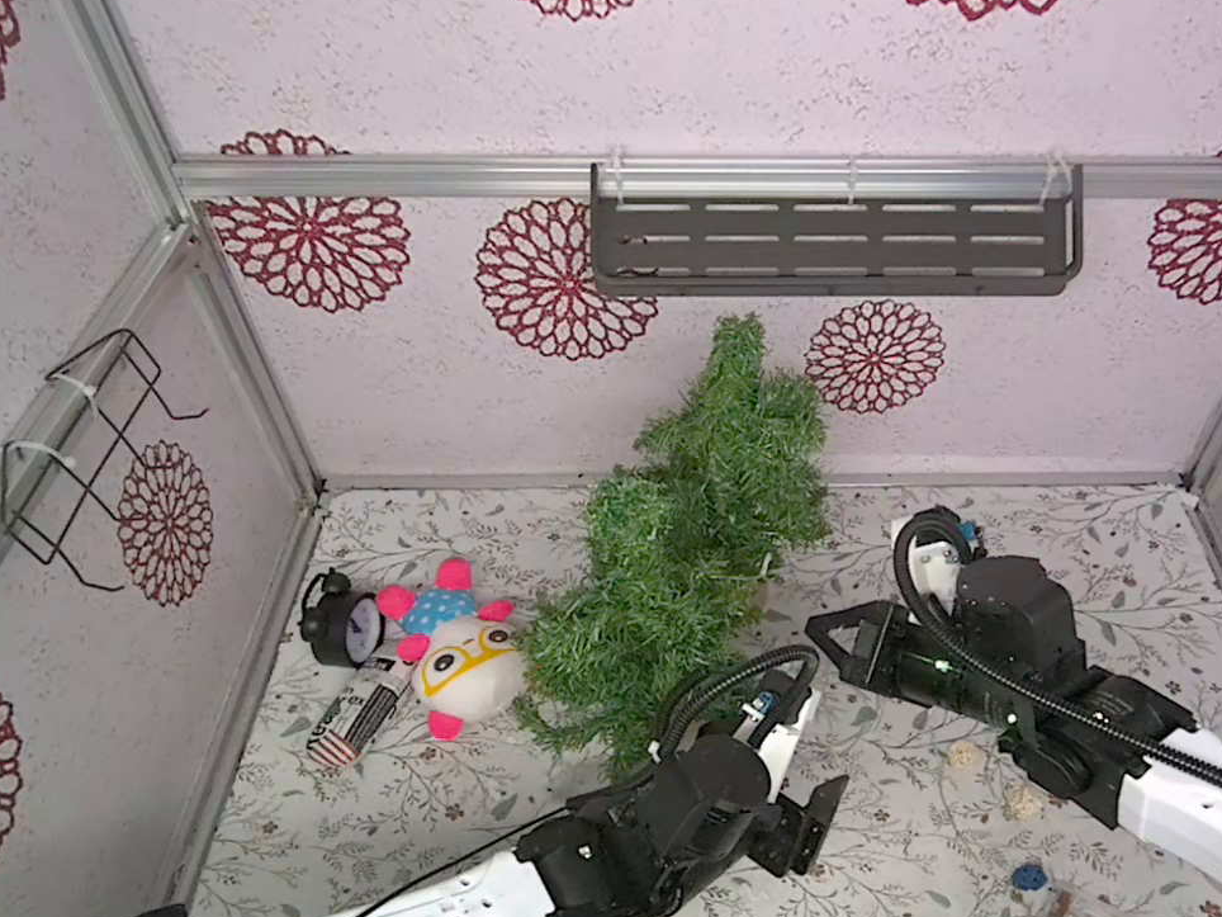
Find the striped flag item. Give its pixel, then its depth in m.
(344, 734), 0.965 m
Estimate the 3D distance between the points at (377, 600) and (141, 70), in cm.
54.6
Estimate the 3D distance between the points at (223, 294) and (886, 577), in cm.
81.0
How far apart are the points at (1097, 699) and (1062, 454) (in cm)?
76.2
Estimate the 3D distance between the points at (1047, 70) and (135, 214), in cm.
88.8
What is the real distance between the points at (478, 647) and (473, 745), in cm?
10.5
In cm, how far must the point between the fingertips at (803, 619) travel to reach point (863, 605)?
6.6
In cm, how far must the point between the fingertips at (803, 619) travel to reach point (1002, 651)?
20.1
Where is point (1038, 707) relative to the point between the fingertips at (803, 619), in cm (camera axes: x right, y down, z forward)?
13.3, 4.6, -16.9
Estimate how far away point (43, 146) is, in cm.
79.2
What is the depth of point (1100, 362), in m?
1.153
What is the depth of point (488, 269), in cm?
104.3
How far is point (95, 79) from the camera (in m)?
0.850
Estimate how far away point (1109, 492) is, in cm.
123.3
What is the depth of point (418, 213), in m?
0.990
